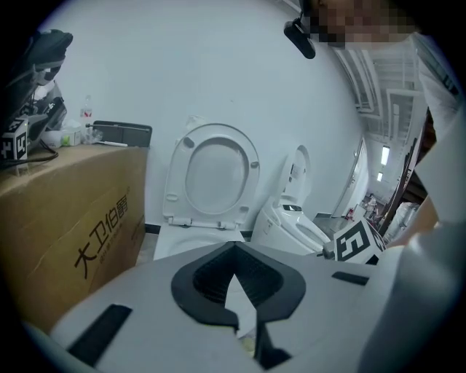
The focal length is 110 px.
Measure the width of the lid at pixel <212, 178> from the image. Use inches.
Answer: 13.5 inches
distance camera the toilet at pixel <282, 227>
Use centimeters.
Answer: 67.8 centimeters
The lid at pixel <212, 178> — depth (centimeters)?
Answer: 41.5 centimeters
